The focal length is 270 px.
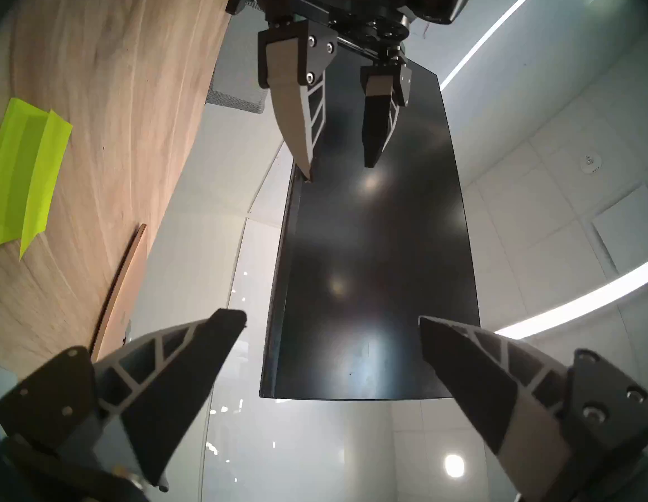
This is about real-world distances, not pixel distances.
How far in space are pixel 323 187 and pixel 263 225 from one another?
2725 mm

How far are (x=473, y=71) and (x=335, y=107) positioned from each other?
6.221 feet

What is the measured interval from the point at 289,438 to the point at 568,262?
2.570m

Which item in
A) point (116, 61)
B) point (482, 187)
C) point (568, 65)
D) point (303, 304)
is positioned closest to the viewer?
point (116, 61)

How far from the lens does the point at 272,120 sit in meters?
2.131

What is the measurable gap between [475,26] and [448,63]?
304 millimetres

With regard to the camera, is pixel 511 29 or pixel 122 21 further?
pixel 511 29

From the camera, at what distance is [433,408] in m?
2.292

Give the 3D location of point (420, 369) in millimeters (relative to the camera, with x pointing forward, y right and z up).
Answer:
(371, 137, -168)

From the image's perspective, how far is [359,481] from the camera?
7.328 feet

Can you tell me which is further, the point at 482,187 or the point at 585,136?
the point at 482,187

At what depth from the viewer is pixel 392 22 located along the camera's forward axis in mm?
148

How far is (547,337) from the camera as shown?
63.38 inches

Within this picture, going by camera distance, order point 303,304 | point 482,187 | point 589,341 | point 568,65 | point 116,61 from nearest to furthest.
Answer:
point 116,61 < point 303,304 < point 589,341 < point 568,65 < point 482,187

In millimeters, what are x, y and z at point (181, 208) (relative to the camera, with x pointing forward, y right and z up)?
(2663, -1438, 433)

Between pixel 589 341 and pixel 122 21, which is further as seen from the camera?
pixel 589 341

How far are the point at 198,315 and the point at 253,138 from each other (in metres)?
1.620

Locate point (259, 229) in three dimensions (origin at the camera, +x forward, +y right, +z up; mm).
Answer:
(2999, -719, 245)

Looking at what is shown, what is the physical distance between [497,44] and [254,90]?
5.526ft

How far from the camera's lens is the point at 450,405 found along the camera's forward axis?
2.148 metres

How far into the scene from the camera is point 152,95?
0.998ft

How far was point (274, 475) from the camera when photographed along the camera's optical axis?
1.983 meters

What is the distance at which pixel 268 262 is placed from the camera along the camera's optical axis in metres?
2.902
